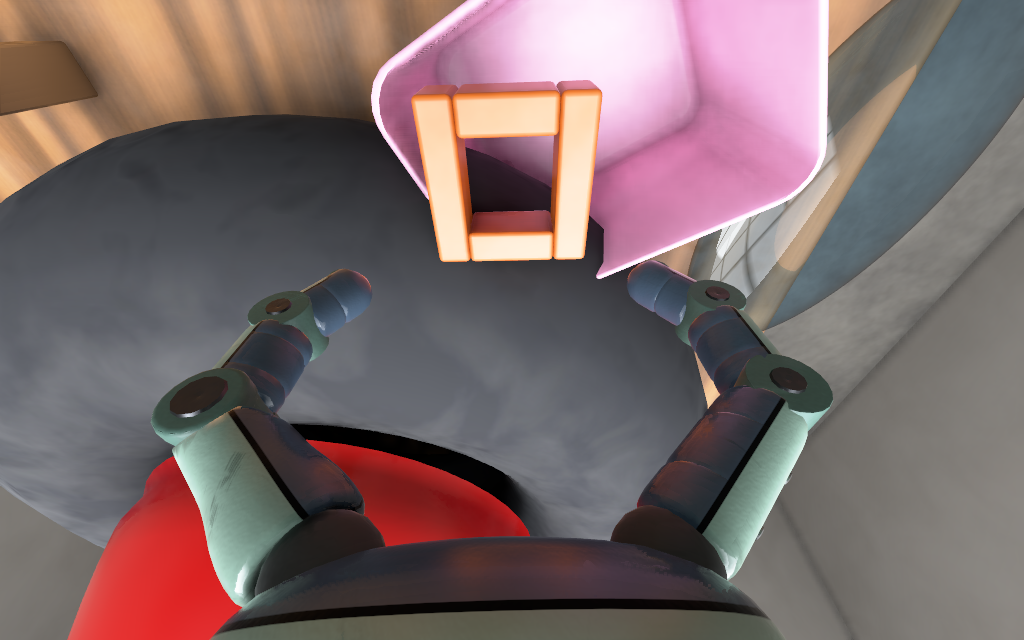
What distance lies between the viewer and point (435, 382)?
161 mm

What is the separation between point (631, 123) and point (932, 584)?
2.12 meters

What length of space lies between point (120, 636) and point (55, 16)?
1.111 feet

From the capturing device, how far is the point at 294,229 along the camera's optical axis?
0.14 m

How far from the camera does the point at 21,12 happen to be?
8.52 inches

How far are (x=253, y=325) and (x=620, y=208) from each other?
0.20 meters

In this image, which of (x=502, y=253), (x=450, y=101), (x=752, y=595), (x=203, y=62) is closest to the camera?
(x=450, y=101)

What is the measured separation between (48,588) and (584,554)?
2.77 m

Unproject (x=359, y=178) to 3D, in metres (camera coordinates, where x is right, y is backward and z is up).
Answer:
(-0.064, -0.151, 0.059)

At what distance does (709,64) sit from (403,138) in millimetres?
178

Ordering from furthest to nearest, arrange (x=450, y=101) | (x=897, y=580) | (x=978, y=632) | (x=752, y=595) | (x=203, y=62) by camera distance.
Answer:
(x=752, y=595) → (x=897, y=580) → (x=978, y=632) → (x=203, y=62) → (x=450, y=101)

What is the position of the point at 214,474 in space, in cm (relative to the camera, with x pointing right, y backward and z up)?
(-3.7, -4.6, -1.9)

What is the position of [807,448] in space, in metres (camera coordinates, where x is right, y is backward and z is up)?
(1.549, -1.897, -0.674)

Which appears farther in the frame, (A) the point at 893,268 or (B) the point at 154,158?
(A) the point at 893,268

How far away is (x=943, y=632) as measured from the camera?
129.3cm

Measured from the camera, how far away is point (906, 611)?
141.6 cm

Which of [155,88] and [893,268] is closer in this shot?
[155,88]

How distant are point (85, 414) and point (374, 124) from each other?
202 mm

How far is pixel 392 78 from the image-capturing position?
0.452 feet

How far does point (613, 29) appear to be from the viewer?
216 mm

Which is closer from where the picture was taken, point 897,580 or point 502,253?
point 502,253

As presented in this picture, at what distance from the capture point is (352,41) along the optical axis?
224 mm

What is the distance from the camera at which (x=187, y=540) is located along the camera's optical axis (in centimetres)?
15.8
